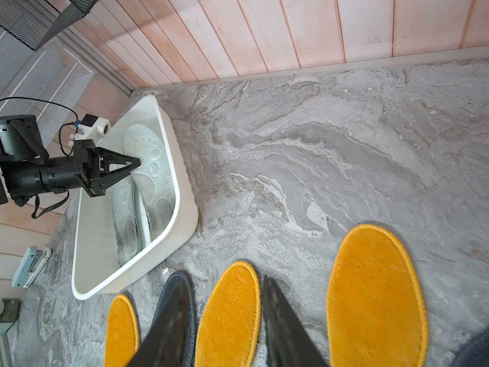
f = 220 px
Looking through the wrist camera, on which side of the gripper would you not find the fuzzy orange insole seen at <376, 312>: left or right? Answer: left
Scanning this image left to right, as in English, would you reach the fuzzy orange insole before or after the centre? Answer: after
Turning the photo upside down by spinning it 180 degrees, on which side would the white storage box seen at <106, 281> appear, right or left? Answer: right
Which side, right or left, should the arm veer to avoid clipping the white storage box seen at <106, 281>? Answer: right
